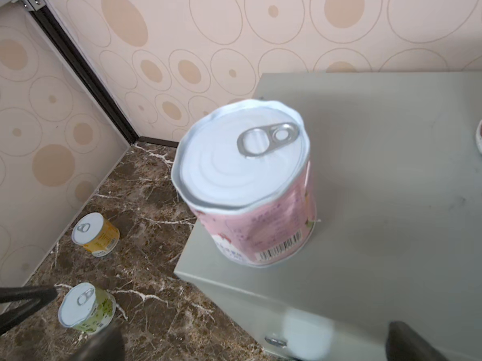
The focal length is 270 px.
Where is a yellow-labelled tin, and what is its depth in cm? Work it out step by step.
Position in the image: (94, 234)
Edge pixels: (78, 220), (112, 249)
Size in pixels = √((112 - 78)² + (249 - 220)²) = 45 px
Real size ≈ 9.7 cm
Depth = focal length × real size / size in pixels = 270 × 9.7 / 45 = 58.2 cm
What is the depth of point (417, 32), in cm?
39.4
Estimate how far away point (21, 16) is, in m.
0.602
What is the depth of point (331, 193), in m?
0.188
